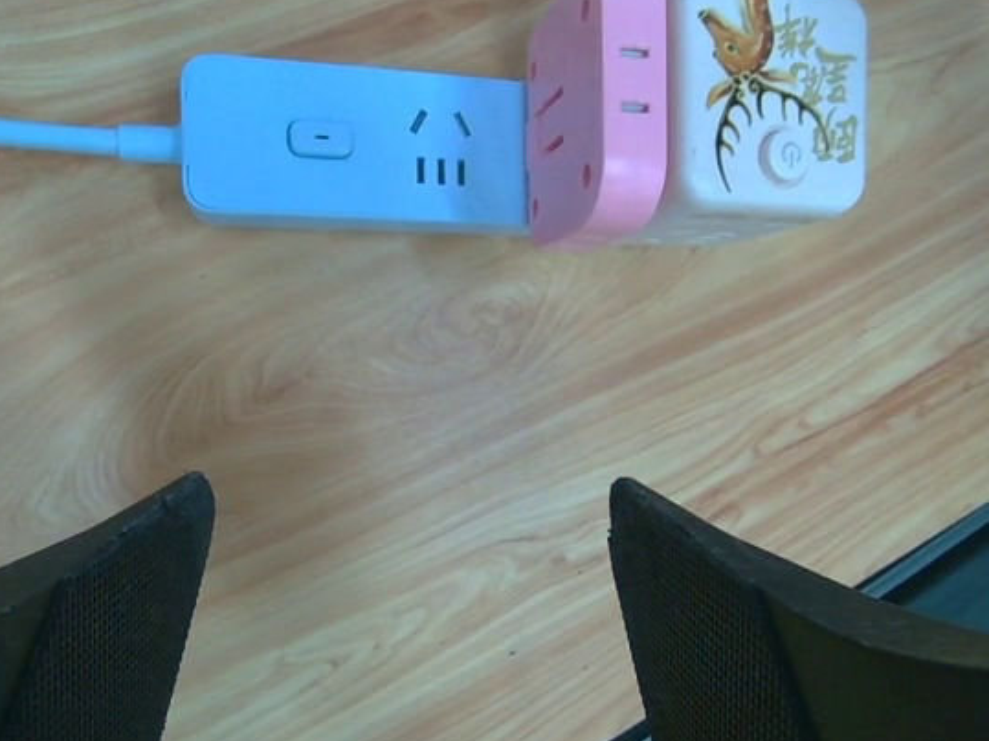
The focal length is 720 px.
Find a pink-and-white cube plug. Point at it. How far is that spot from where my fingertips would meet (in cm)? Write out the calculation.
Where the fingertips would meet: at (408, 503), depth ≈ 14.9 cm
Pink-and-white cube plug: at (696, 109), depth ≈ 16.8 cm
Forward = object depth - fingertip depth = 16.8 - 14.9 = 1.9 cm
Right of the fingertips ≈ 6.8 cm
Down from the fingertips ≈ -9.1 cm
Straight-line distance = √(forward² + right² + down²) = √(1.9² + 6.8² + (-9.1)²) = 11.5 cm
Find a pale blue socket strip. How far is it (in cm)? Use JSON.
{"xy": [349, 143], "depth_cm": 20.3}
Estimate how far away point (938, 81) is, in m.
0.294
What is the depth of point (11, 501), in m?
0.211
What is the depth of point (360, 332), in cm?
23.6
